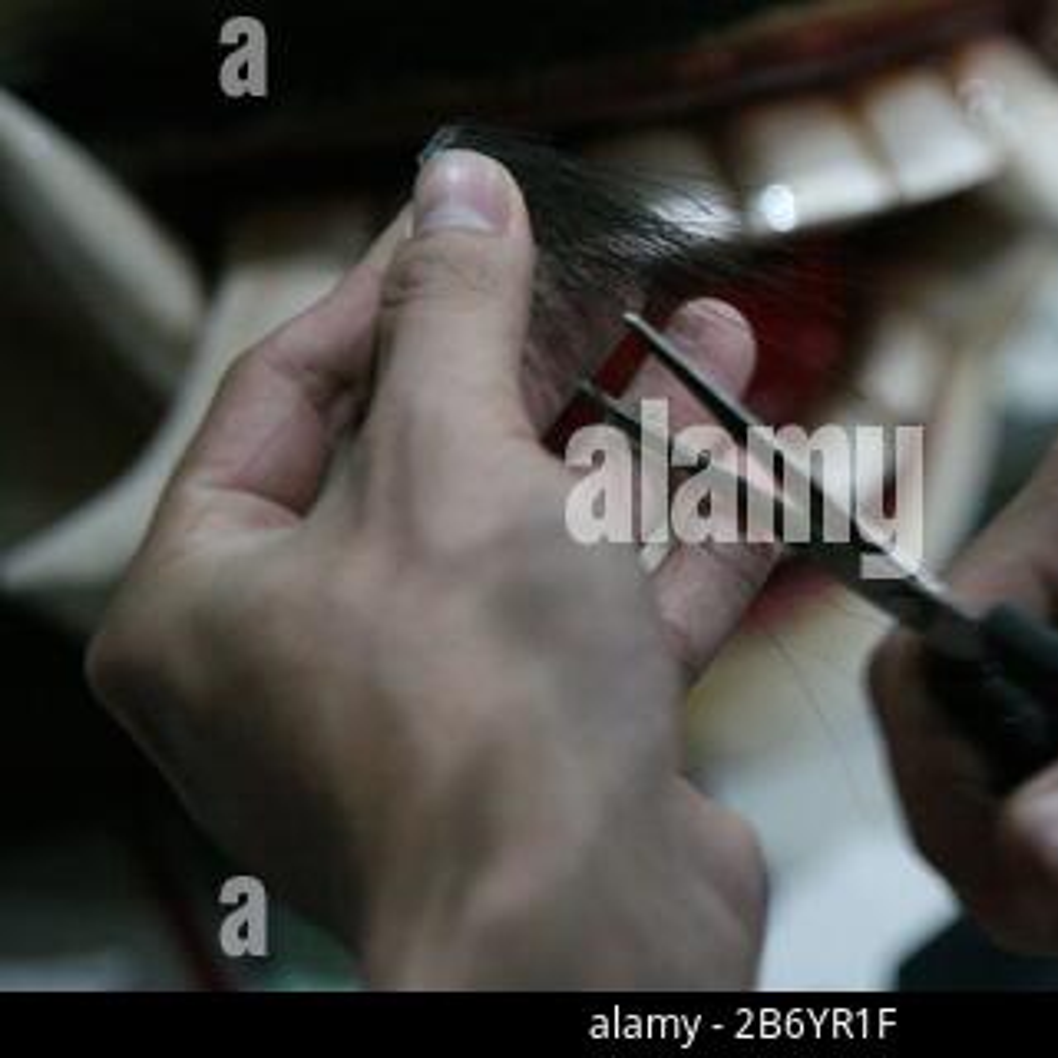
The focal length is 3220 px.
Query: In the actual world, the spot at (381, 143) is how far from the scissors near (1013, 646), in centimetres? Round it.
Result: 19
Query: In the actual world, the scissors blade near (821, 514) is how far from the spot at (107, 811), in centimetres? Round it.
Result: 25
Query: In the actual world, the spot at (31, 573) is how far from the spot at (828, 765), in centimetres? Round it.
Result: 17
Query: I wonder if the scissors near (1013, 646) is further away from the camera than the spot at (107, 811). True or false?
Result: False
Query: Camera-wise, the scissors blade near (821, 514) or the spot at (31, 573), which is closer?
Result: scissors blade near (821, 514)
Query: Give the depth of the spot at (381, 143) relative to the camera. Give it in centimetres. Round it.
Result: 62
